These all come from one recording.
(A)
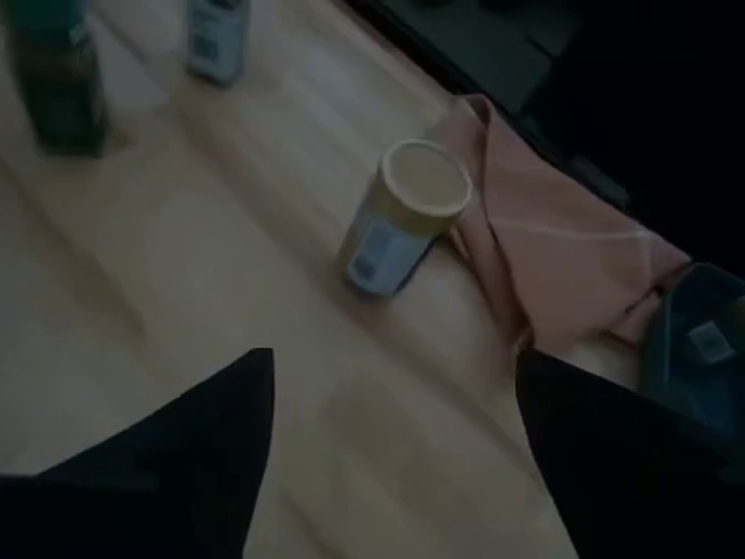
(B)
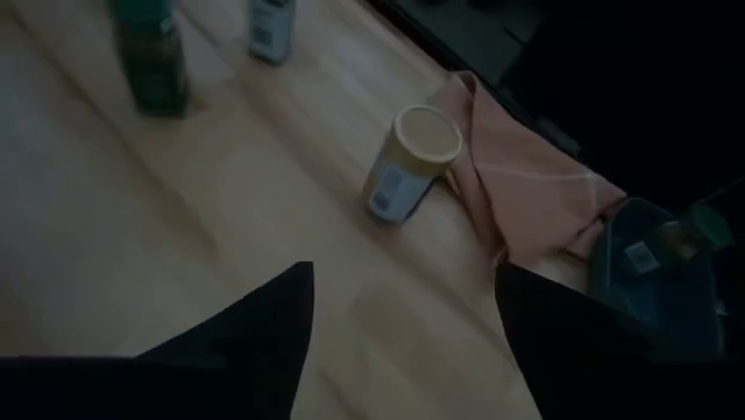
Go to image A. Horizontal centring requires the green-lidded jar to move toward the right.
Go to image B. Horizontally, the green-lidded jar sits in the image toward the left.
